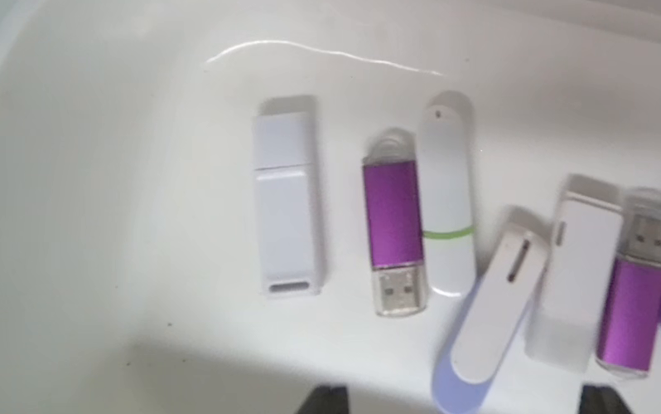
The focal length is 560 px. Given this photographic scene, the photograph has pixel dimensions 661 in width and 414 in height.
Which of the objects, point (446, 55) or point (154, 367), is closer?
point (446, 55)

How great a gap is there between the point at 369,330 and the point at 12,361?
97mm

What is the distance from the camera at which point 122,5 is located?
0.512 feet

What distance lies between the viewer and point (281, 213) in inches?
7.62

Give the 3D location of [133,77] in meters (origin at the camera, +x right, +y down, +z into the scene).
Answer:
(-0.059, -0.039, 0.187)

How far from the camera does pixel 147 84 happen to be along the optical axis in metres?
0.195

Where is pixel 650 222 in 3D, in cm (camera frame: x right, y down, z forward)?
(10.5, 0.6, 17.0)

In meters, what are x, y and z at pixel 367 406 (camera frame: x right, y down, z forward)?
(0.015, 0.060, 0.200)

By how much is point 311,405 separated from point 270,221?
10.3cm

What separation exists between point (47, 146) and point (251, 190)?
0.058 metres

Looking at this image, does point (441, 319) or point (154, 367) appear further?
point (154, 367)

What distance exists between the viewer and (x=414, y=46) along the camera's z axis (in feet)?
0.587

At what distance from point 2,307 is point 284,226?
0.074 m

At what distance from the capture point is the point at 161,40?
19.0 cm

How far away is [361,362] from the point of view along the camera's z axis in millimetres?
198

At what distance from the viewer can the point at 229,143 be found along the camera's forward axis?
19.7 centimetres

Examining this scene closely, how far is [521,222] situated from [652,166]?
47 mm

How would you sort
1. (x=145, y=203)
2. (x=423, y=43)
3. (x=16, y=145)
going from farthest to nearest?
1. (x=145, y=203)
2. (x=423, y=43)
3. (x=16, y=145)

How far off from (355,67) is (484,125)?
4.7 centimetres

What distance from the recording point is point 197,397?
21.1cm

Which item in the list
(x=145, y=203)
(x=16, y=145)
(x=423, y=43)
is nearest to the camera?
(x=16, y=145)

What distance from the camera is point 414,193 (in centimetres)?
18.3

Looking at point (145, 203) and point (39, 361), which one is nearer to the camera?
point (39, 361)
